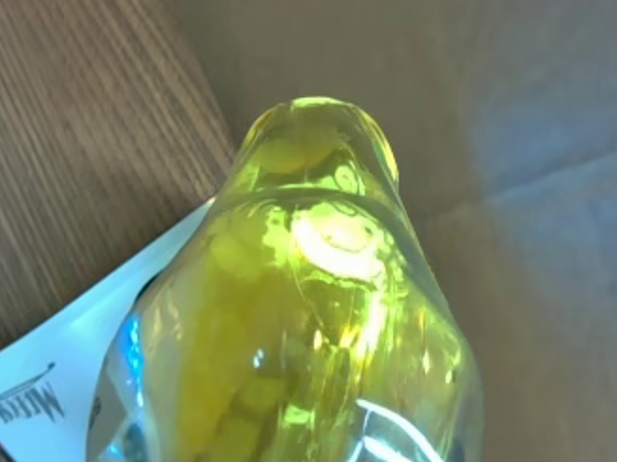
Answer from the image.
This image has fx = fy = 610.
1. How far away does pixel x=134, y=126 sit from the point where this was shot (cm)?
25.7 centimetres
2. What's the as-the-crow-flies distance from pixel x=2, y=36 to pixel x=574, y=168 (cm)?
21.4 centimetres
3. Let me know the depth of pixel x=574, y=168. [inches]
8.1 inches
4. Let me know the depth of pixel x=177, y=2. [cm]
29.4 centimetres
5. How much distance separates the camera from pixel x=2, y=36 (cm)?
23.1 centimetres
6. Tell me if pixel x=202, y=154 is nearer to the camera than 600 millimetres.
yes
